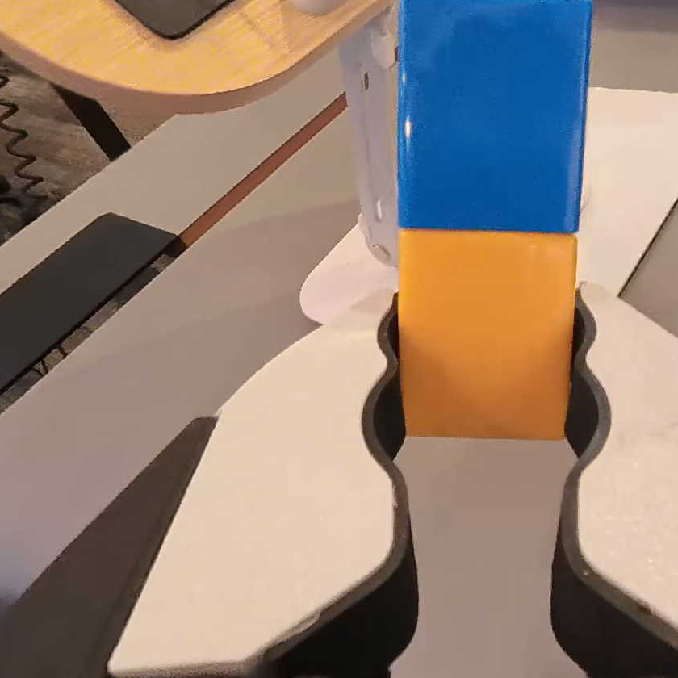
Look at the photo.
How long would a straight line from the surface at column 351, row 13 to the surface at column 566, row 526 be? (Unit: cm) Roughly is fine.
Answer:
Roughly 17 cm.
How far does the camera sit from the surface at column 478, row 450? (Unit: cm) Roughly is fine.
Answer:
Roughly 26 cm.
From this vantage point, how far off is the surface at column 278, row 536? (Unit: cm) Roughly is fine.
Answer:
Roughly 8 cm.
